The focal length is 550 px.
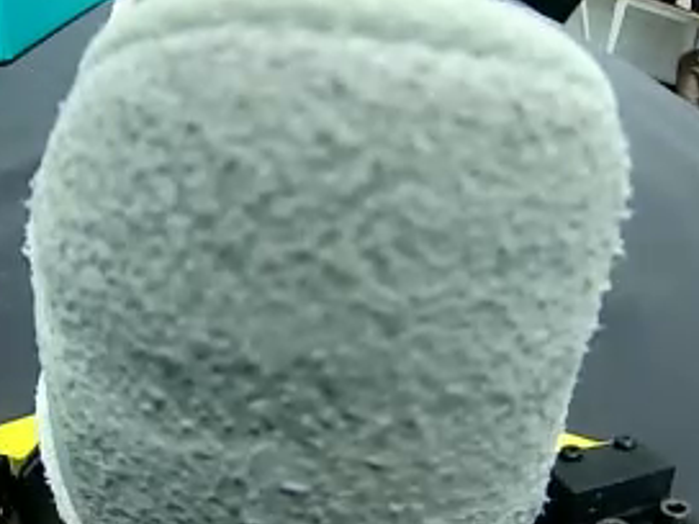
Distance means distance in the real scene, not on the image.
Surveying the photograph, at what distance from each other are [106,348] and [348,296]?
0.024m

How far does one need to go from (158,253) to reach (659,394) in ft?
0.581

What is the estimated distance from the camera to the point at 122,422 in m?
0.051

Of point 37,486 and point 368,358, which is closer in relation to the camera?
point 368,358

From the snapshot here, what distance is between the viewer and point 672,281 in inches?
8.53

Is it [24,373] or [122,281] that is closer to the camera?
[122,281]

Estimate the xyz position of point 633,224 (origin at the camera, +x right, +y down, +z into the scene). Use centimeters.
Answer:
(14.8, -1.6, 25.4)

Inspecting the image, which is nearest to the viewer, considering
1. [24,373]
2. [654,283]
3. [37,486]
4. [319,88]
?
[319,88]

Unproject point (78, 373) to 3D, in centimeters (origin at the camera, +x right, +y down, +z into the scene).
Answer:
(-2.8, 1.2, 5.1)

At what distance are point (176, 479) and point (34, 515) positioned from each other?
0.043m

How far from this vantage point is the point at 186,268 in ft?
0.146

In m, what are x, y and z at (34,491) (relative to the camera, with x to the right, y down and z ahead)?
(-0.049, 0.039, 0.072)

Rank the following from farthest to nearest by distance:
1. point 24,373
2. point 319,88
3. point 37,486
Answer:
1. point 24,373
2. point 37,486
3. point 319,88

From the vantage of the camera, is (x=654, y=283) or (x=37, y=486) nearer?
(x=37, y=486)

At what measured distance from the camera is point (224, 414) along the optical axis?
49 millimetres

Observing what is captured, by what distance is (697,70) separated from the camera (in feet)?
8.737

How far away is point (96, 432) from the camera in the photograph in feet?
0.171

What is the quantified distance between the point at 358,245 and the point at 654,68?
3807mm

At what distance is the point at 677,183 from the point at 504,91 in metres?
0.334

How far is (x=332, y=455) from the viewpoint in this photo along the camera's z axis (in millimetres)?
51

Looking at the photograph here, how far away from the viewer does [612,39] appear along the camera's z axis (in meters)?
2.733

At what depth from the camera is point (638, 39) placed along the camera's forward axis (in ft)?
9.454
